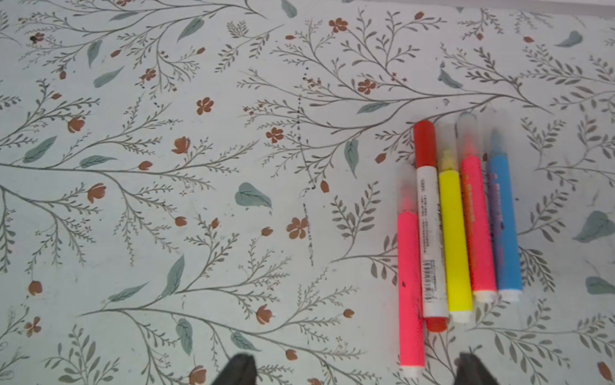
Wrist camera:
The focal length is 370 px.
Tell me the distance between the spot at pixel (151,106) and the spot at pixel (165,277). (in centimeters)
15.1 centimeters

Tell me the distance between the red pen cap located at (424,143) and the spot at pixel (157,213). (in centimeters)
21.6 centimeters

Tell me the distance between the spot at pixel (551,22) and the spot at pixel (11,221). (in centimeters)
49.5 centimeters

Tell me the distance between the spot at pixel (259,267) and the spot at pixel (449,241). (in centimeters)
13.7 centimeters

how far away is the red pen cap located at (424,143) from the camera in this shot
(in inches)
11.0 inches

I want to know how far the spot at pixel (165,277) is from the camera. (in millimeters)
293 millimeters

